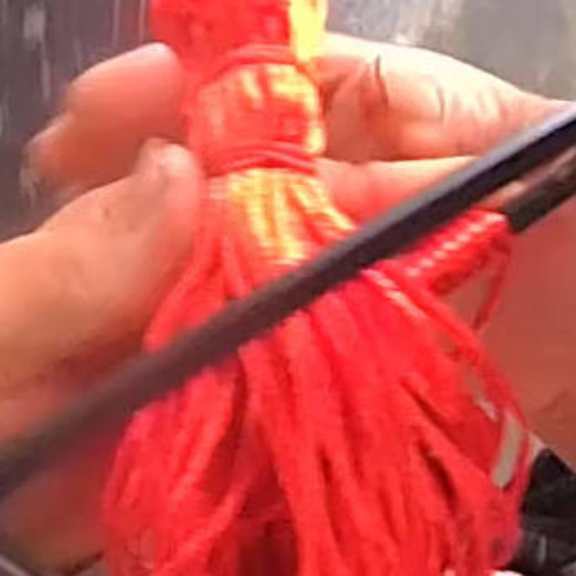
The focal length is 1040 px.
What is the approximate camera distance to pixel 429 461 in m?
0.18

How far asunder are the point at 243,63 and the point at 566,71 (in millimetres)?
708

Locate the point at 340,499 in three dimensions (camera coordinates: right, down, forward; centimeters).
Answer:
(0.9, 3.6, 17.6)

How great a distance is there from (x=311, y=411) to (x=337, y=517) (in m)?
0.02

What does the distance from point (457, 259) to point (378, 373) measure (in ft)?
0.09

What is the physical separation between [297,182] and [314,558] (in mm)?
64

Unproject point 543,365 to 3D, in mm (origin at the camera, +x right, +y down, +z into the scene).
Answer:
(67, 20, 275)

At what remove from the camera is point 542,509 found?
16.27 inches

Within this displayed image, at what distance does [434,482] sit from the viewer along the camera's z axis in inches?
7.30

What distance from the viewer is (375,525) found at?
0.18 meters

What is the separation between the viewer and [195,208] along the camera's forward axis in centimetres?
18.3

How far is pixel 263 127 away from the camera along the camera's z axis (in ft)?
0.60

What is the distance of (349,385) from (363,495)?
20 mm

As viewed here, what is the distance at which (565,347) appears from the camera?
26.7 centimetres

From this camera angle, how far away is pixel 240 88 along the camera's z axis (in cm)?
18.4

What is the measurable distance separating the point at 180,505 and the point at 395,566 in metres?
0.04

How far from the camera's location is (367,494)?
0.583 feet

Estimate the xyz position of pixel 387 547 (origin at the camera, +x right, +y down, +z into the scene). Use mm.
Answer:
(17, 45, 180)
